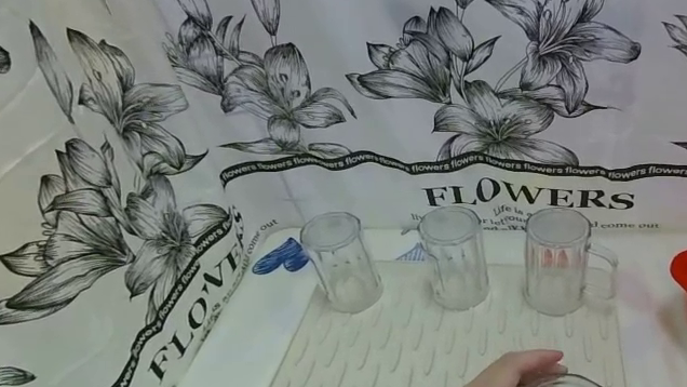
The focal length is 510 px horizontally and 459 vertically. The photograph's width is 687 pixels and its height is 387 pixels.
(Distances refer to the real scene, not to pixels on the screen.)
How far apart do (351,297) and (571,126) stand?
0.36 meters

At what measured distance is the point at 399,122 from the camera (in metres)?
0.66

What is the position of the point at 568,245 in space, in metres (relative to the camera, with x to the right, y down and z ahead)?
(0.252, 0.065, 0.534)

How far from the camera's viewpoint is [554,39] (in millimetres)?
503

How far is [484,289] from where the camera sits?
62.6cm

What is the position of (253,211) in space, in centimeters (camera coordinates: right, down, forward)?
(-13.6, 3.3, 84.3)

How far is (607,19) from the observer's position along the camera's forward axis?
18.66 inches

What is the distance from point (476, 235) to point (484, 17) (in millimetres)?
260

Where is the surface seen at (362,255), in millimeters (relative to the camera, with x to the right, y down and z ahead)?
(25, 86, 638)

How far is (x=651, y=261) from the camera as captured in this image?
2.009 ft

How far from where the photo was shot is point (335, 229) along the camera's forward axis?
2.112 ft

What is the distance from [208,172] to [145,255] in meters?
0.15

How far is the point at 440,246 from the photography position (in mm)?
576

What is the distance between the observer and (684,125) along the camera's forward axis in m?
0.52

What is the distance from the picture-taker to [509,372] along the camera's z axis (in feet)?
0.99
